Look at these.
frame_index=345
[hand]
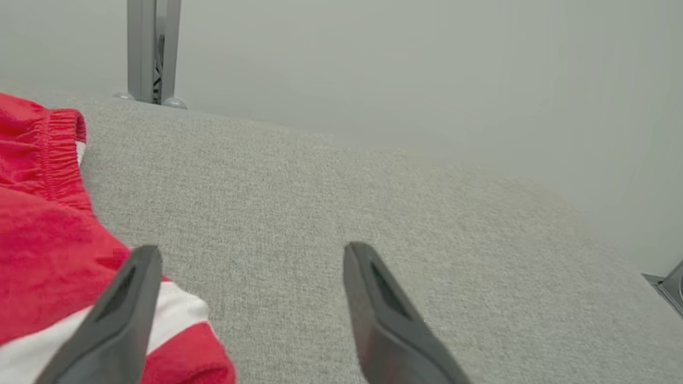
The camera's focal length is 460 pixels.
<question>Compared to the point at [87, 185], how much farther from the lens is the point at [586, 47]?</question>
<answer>45.5 cm.</answer>
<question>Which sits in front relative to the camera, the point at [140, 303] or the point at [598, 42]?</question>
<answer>The point at [140, 303] is nearer.</answer>
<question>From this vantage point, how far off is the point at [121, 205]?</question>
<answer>Roughly 22.5 cm from the viewpoint.</answer>
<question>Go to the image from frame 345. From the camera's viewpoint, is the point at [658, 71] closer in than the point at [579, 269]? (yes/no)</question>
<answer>No</answer>
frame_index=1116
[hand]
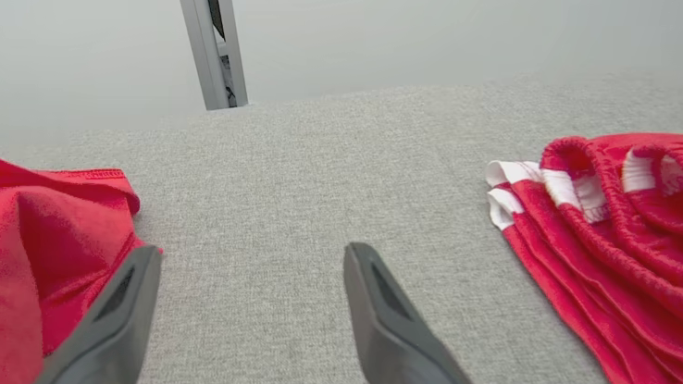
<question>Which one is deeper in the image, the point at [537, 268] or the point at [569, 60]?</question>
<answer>I think the point at [569, 60].</answer>
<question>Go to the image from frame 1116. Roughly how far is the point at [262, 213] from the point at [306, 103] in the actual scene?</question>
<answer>Approximately 17.3 cm.</answer>
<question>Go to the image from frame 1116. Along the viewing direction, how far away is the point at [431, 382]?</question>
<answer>Roughly 7.2 cm from the viewpoint.</answer>
